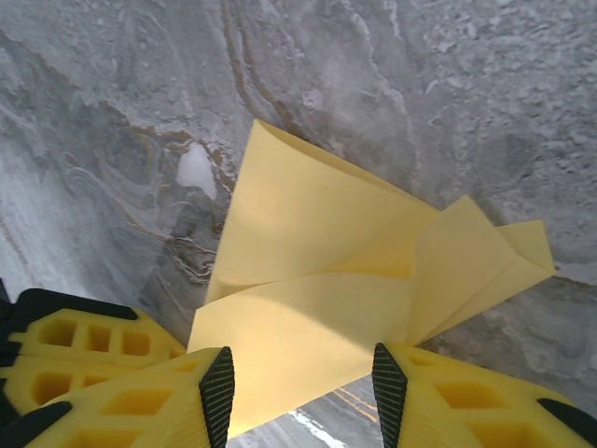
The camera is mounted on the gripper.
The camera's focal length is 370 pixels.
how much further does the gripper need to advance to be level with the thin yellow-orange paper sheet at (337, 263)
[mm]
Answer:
16
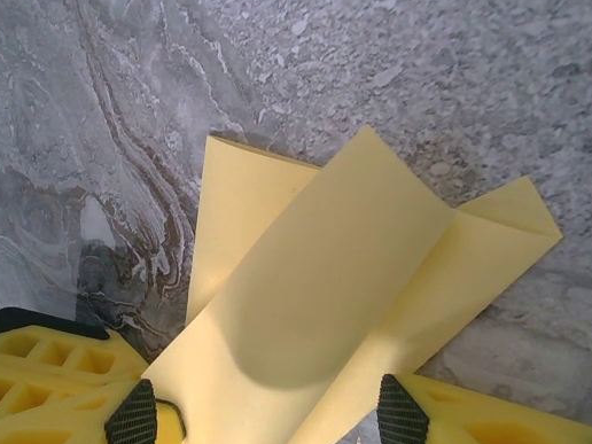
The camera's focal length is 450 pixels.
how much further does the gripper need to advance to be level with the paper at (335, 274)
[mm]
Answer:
12
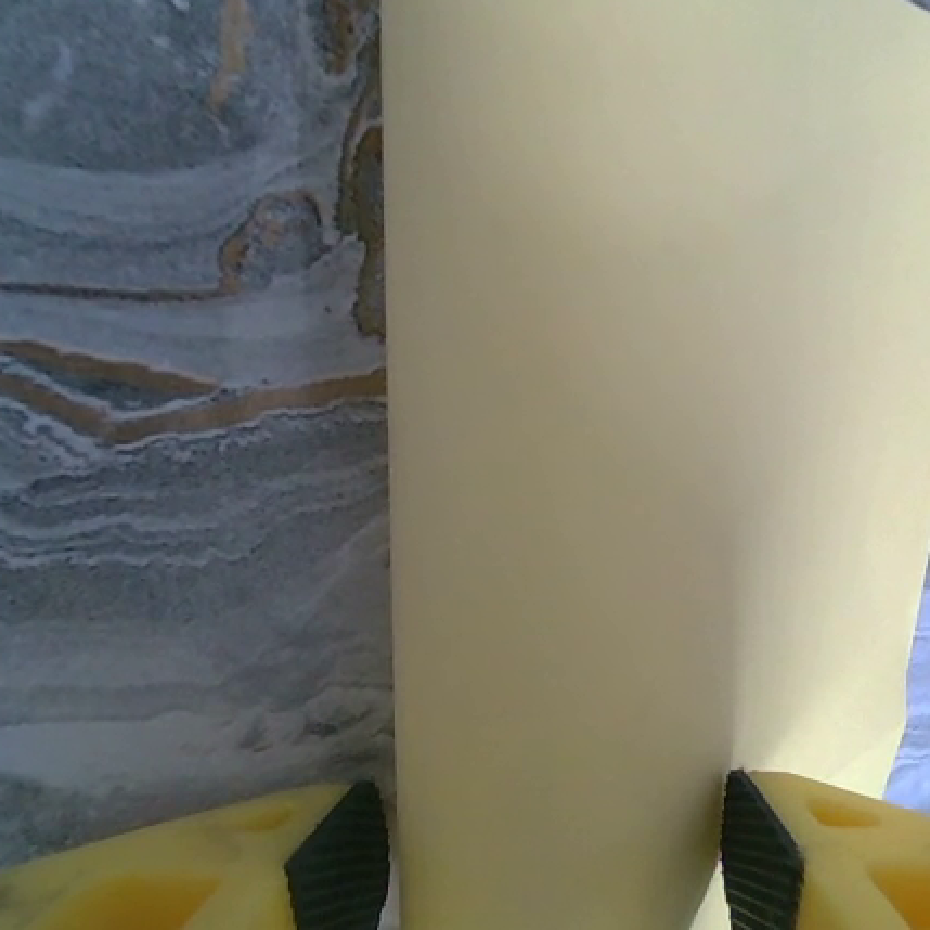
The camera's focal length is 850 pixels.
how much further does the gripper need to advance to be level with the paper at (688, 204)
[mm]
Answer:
19
